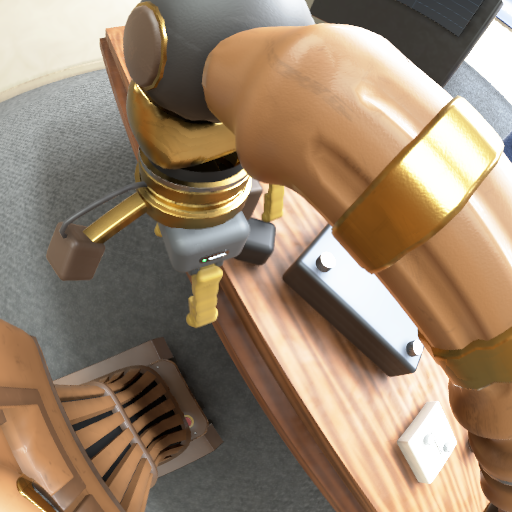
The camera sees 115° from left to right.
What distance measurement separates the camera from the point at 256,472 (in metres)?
0.788

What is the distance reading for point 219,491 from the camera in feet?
2.330

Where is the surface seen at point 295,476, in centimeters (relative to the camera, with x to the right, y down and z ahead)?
(17.1, 95.3, 80.9)

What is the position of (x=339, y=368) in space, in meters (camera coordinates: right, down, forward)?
(0.117, 0.157, 0.322)

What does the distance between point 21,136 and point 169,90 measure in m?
2.198

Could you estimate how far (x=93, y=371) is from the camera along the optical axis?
2.317 ft

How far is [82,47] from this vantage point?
4.815 ft

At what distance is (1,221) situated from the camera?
0.907 metres

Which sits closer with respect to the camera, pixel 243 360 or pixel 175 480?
pixel 243 360

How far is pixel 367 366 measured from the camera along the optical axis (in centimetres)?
33.4

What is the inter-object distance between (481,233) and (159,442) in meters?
0.737

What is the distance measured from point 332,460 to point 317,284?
270 mm

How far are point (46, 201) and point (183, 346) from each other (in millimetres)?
1085

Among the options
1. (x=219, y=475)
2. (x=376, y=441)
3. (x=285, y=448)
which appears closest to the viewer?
(x=376, y=441)

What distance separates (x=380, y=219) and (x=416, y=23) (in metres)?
1.039

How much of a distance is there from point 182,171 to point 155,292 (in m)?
1.036

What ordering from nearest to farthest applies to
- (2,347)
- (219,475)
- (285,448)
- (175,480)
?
(2,347) → (175,480) → (219,475) → (285,448)

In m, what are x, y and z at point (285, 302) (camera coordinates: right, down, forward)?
(0.041, 0.064, 0.347)

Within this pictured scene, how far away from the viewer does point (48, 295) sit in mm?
869

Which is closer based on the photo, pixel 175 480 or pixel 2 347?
pixel 2 347

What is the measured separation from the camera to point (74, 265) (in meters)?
0.106

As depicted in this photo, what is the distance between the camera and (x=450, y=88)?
1.801 metres

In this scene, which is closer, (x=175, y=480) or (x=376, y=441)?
(x=376, y=441)
